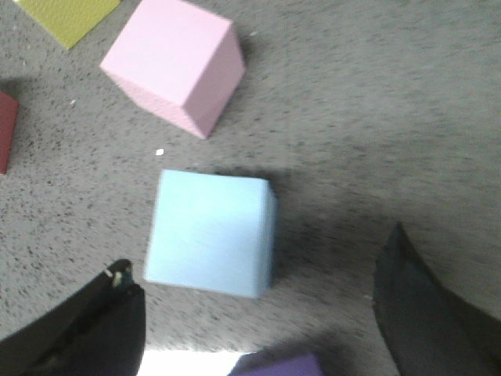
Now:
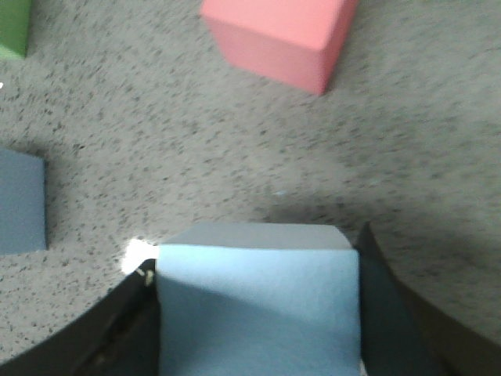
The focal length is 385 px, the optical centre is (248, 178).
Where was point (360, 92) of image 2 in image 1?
[29, 164]
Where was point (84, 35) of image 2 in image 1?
out of view
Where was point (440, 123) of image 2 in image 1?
[85, 168]
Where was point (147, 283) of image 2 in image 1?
on the gripper
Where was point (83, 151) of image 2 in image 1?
out of view
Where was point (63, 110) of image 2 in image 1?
out of view
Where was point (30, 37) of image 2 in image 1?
out of view
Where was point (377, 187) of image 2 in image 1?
[52, 228]
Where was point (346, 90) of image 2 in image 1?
[19, 166]
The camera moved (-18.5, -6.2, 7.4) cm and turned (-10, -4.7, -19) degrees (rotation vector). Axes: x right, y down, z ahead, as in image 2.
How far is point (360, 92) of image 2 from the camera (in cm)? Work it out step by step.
Match in image 1: (29, 164)
Lens distortion: small
Corrected for the turn = (29, 164) rotated by (10, 4.7, 19) degrees = (89, 33)
Shift in x = 89 - 360 = -271 px
Pixels from centre = 89 - 248 = -159 px
Depth = (focal length * move right - pixels from centre * move ahead) / shift = (385 * (-18.5) - (-159) * 7.4) / (-271) = (-7122.5 - (-1176.6)) / (-271) = -5945.9 / (-271) = 21.9 cm
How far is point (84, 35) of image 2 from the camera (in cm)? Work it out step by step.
Match in image 1: out of view, so can't triangulate
Depth ~ 25.5 cm
